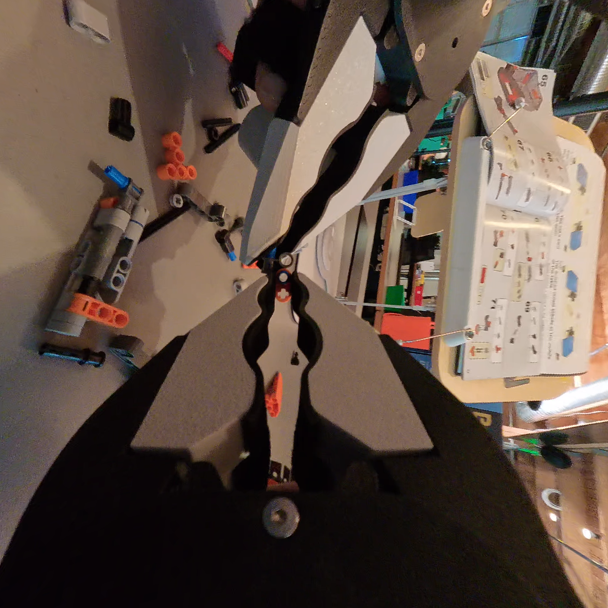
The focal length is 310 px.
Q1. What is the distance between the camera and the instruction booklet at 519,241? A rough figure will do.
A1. 35 centimetres

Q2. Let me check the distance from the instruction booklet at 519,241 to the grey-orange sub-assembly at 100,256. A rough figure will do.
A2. 40 centimetres

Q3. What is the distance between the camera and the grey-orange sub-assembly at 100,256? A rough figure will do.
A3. 12 centimetres

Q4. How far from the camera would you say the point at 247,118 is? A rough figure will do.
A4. 15 centimetres

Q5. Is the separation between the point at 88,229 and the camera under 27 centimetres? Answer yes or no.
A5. Yes

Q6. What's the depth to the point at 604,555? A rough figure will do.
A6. 405 centimetres

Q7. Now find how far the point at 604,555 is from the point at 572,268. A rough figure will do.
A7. 587 centimetres

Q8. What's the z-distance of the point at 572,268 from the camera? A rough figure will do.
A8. 40 centimetres

